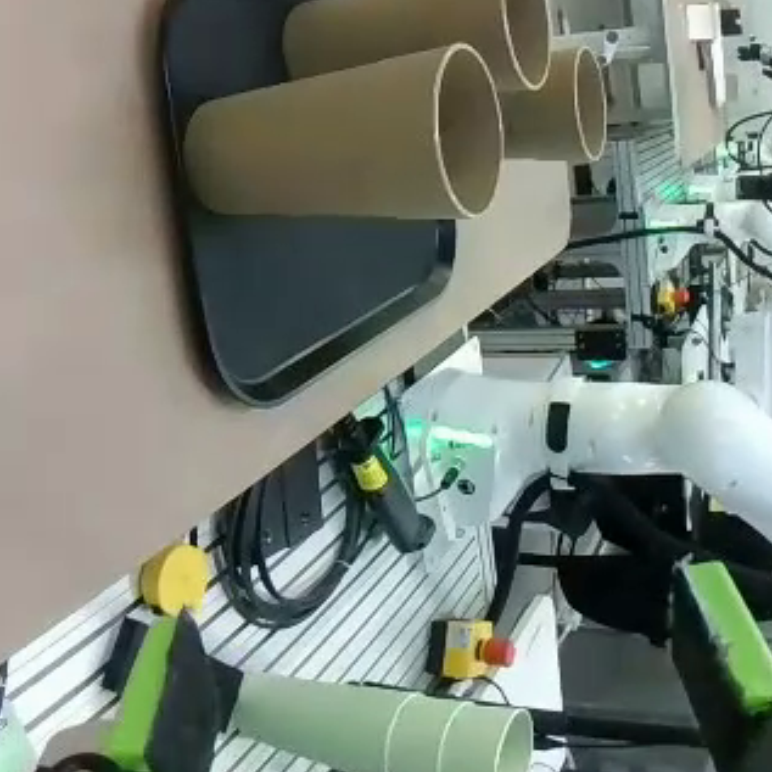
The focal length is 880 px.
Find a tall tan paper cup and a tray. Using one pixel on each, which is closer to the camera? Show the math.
Tall tan paper cup: pixel (485, 1), depth ≈ 48.1 cm
Tray: pixel (291, 293), depth ≈ 55.5 cm
Compare the depths: 48.1 < 55.5
Closer: tall tan paper cup
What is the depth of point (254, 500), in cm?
72.8
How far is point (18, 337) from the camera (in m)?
0.358
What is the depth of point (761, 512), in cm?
89.6
